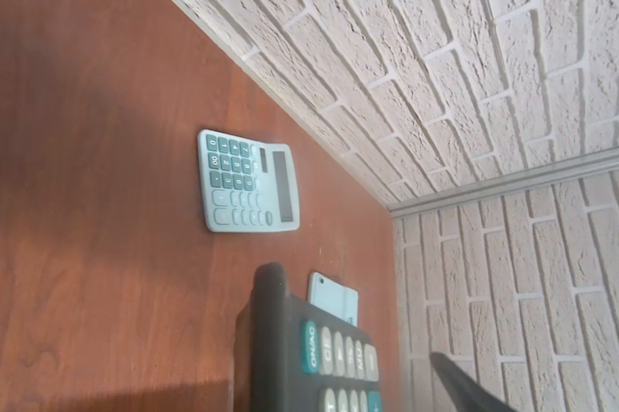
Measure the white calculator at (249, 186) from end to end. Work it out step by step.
Real span ≈ 11.7 cm
Edge pixels: (246, 140), (252, 232)
Span in pixels = sqrt((252 - 246)^2 + (232 - 140)^2) = 92 px
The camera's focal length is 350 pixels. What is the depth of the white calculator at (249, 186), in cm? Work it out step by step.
Depth = focal length * real span / span in pixels = 350 * 11.7 / 92 = 44.5 cm
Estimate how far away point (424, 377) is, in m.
0.794
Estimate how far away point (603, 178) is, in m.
0.689
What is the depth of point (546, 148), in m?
0.693
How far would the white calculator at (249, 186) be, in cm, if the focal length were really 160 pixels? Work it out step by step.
Depth = focal length * real span / span in pixels = 160 * 11.7 / 92 = 20.3 cm
